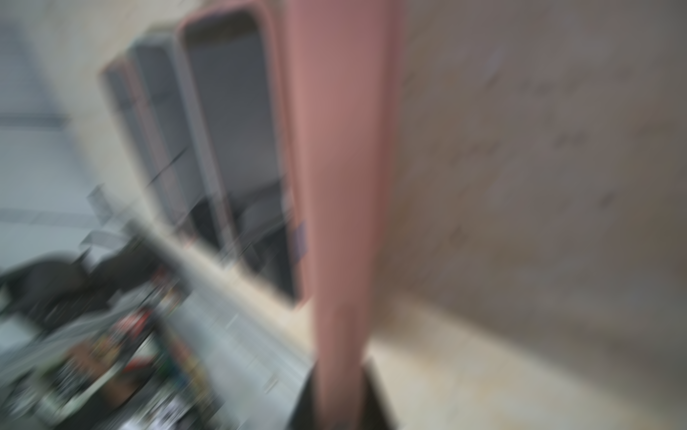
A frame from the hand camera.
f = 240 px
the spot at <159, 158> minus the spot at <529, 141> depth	5 in
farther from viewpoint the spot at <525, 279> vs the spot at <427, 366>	The spot at <427, 366>
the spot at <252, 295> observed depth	8 in
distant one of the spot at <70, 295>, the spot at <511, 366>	The spot at <70, 295>
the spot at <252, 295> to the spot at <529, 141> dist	8 in
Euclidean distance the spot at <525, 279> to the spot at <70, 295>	18 in
